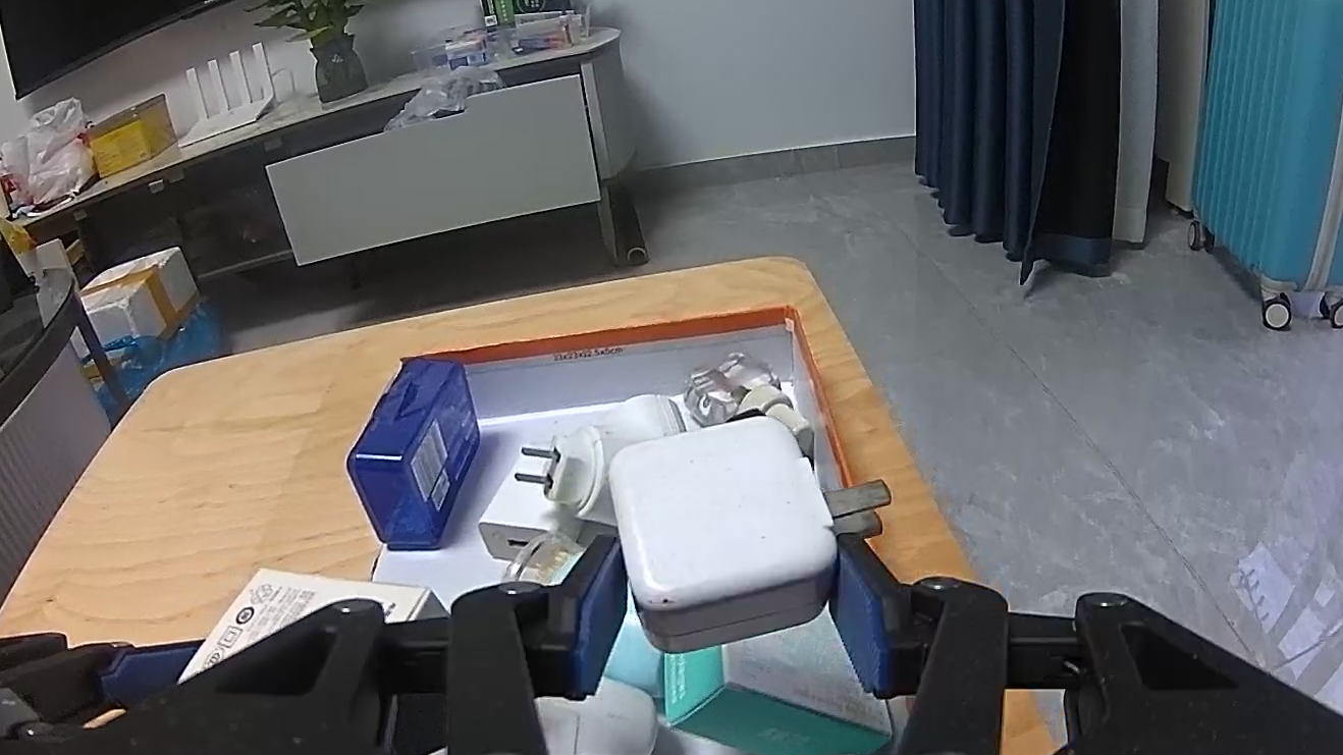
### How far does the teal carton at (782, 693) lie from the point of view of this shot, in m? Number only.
0.185

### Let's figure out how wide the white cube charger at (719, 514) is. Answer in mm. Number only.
37

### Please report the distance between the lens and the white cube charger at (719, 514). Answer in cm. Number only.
13.4

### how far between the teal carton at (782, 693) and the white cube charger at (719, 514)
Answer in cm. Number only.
7.9

